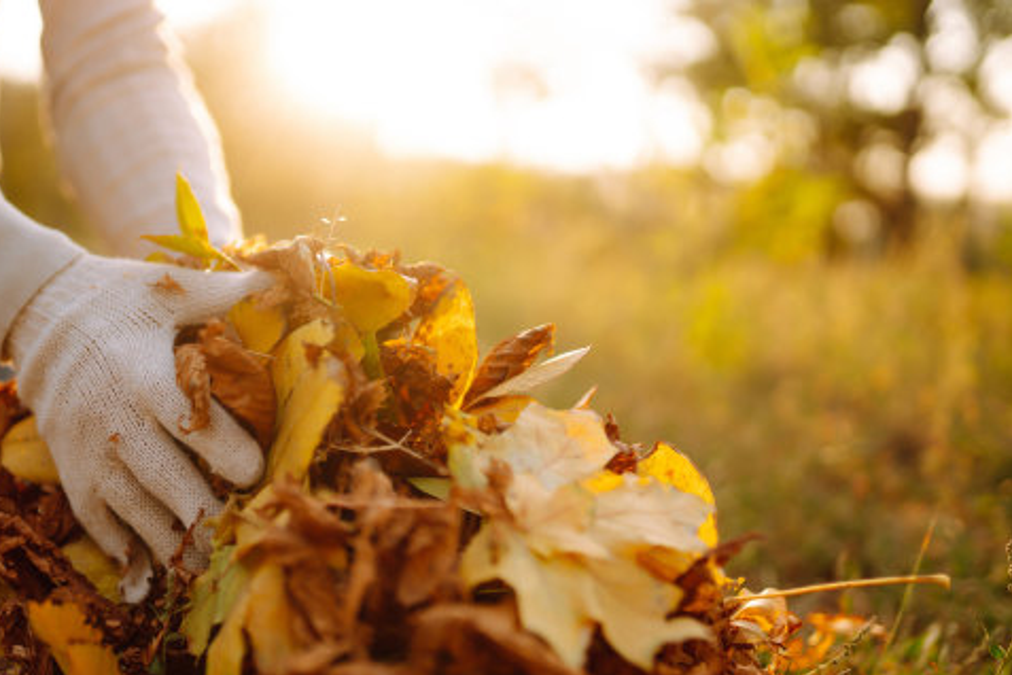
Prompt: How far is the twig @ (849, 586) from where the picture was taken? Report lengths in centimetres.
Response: 58.4

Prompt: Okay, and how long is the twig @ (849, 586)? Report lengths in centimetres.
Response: 11.9

